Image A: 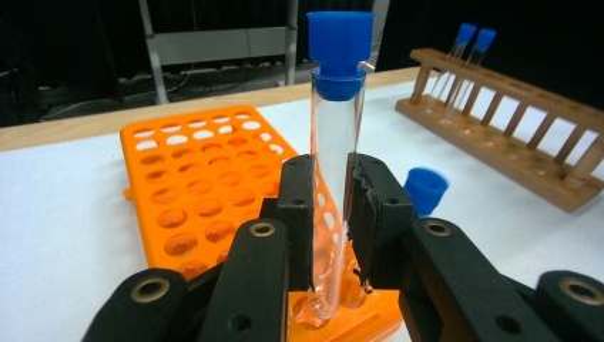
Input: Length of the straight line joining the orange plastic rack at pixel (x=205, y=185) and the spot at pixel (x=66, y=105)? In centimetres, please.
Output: 189
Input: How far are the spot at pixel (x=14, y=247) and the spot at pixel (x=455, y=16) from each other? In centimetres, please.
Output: 135
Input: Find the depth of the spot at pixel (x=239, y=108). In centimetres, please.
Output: 31
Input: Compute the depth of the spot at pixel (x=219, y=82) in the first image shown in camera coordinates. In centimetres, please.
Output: 203
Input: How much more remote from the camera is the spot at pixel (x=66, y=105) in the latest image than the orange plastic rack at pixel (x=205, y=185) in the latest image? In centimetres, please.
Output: 142
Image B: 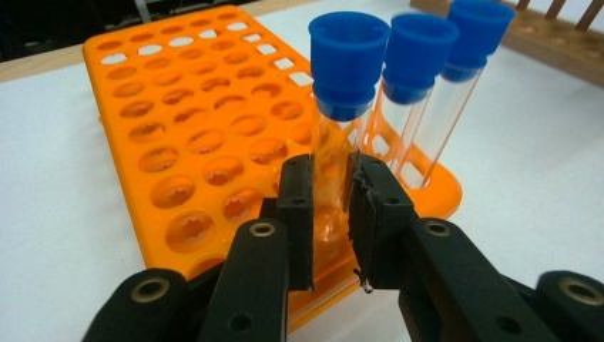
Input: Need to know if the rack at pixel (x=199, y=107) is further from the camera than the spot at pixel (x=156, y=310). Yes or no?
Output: Yes
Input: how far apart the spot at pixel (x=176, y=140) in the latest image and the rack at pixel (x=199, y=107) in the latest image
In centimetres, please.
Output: 3
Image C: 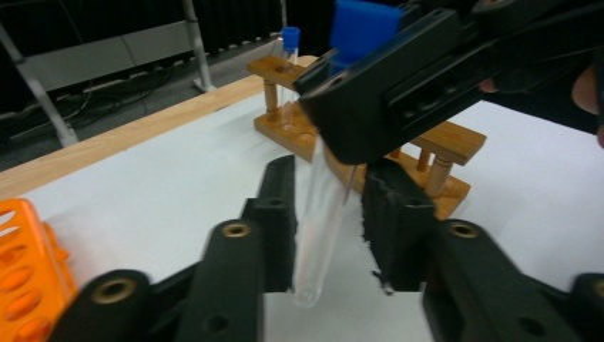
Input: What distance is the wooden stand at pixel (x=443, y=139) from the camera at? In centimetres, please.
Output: 22
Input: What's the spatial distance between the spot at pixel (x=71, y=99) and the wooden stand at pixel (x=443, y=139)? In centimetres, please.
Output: 214
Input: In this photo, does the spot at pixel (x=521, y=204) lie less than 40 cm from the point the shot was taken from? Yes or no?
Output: Yes
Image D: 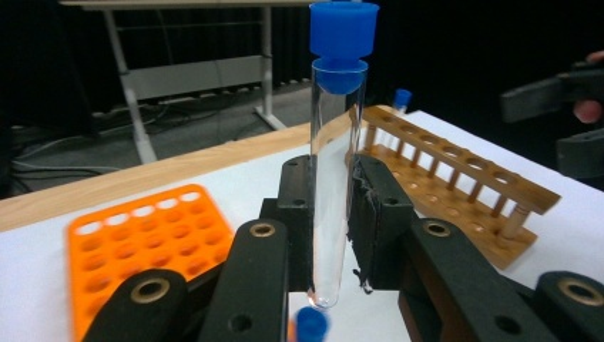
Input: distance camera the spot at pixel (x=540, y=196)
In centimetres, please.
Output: 29
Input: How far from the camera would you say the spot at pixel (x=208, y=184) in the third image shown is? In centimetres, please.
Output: 32
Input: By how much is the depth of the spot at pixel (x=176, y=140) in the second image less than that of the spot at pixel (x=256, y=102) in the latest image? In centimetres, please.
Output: 209
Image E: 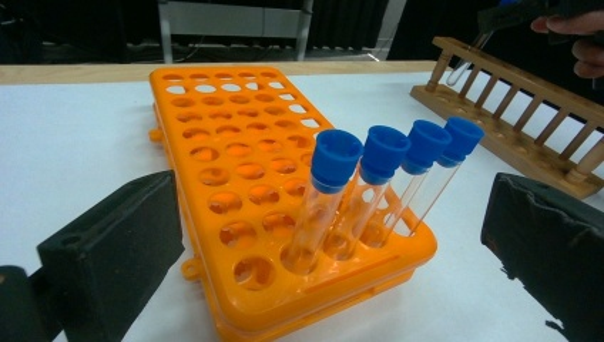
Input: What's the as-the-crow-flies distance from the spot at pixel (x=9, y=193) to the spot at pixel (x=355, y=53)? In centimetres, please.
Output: 264
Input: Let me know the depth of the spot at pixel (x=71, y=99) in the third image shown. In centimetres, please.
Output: 176
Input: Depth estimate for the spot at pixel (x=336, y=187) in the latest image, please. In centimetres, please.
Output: 11
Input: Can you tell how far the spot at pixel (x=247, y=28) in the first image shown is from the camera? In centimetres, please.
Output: 205
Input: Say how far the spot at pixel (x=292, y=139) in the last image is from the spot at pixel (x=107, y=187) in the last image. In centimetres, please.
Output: 14
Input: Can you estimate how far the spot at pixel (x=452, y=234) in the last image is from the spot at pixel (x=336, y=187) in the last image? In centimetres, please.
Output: 18
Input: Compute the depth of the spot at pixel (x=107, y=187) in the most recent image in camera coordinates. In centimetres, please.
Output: 22
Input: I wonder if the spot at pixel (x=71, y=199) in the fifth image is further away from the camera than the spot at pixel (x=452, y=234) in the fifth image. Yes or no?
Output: No
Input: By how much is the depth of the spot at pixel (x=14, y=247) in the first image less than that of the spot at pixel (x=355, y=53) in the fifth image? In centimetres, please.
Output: 234
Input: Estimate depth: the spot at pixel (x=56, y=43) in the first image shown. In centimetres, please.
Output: 141
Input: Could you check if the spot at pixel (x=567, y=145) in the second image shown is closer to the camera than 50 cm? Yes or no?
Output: Yes
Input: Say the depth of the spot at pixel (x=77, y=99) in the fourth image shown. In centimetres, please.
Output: 136
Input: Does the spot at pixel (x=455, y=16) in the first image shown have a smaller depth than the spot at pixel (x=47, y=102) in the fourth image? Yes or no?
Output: Yes
